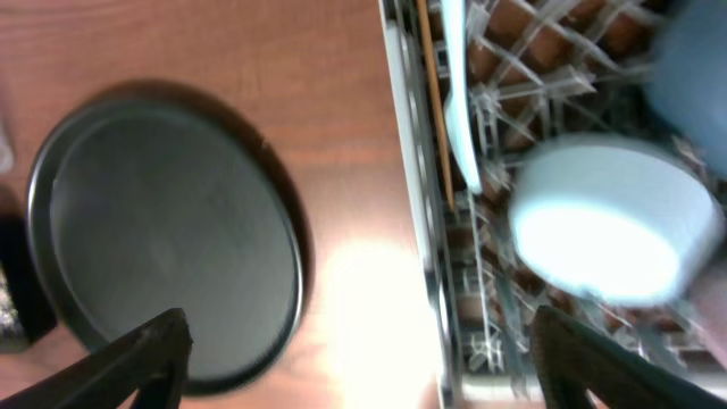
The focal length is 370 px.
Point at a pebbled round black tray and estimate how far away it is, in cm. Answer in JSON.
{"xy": [163, 232], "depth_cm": 42.4}
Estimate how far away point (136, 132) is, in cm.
39.9
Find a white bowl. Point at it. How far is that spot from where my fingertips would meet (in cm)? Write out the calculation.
Where the fingertips would meet: at (359, 338), depth: about 9.5 cm
White bowl: at (617, 215), depth: about 20.2 cm
Ahead = object depth - fingertip depth = 20.2 - 9.5 = 10.7 cm
Right of the fingertips: about 14.2 cm
Down from the fingertips: about -2.8 cm
Total distance = sqrt(ahead^2 + right^2 + down^2) = sqrt(10.7^2 + 14.2^2 + (-2.8)^2) = 18.0 cm
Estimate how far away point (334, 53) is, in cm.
33.7
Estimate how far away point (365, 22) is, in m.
0.32
